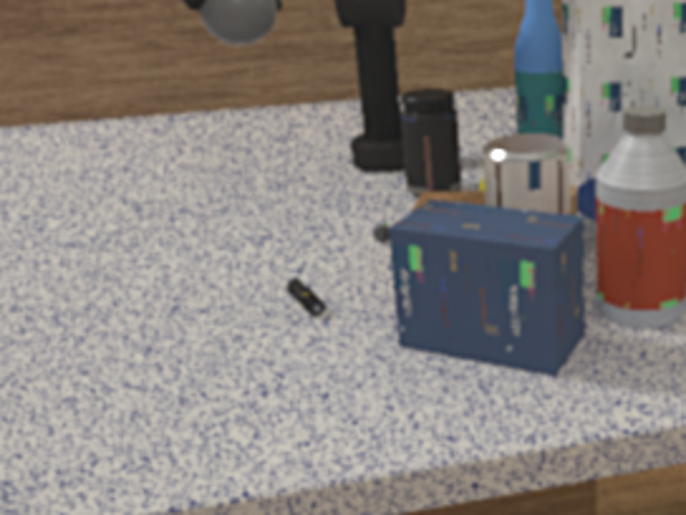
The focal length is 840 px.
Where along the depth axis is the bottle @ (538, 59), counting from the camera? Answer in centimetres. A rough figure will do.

91

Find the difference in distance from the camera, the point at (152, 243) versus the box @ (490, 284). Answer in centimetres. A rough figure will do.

32

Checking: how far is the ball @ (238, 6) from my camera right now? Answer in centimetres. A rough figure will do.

63

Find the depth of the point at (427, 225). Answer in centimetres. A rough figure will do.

57

